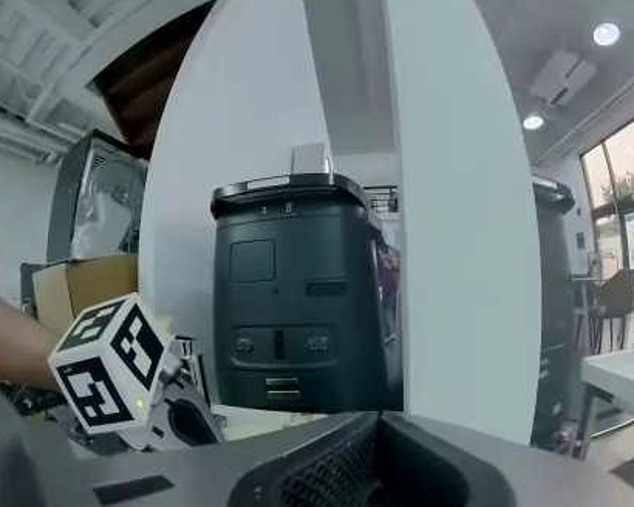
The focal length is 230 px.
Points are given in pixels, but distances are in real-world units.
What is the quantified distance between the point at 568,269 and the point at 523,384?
2.040 feet

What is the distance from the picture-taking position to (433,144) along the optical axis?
317mm

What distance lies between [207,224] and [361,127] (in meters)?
3.771

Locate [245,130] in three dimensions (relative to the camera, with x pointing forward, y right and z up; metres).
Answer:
(1.332, -0.427, 0.701)

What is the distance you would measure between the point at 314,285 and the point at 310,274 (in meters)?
0.034

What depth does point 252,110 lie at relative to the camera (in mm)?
1407

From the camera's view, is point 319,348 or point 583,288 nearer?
point 319,348

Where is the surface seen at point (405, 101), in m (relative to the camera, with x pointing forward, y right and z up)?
(0.341, 0.129, 0.255)

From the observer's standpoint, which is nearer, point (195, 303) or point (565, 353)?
point (565, 353)

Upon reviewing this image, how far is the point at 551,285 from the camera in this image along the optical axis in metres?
0.493

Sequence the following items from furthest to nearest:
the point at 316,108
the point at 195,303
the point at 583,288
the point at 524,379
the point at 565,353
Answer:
1. the point at 316,108
2. the point at 583,288
3. the point at 195,303
4. the point at 565,353
5. the point at 524,379

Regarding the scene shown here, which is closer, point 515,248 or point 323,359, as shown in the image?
point 515,248

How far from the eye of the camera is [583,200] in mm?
2710

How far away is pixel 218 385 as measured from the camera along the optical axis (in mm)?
757

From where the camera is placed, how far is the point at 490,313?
259 millimetres

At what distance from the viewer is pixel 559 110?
287.6cm

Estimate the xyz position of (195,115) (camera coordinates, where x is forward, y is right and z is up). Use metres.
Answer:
(0.947, -0.530, 0.590)

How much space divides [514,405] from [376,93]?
13.334ft

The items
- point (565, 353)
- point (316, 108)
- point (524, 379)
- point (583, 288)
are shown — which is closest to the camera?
point (524, 379)

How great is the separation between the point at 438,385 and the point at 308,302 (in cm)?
45.1

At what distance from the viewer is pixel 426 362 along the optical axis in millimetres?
276

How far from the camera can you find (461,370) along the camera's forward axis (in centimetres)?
25.9

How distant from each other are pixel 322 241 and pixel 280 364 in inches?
15.01
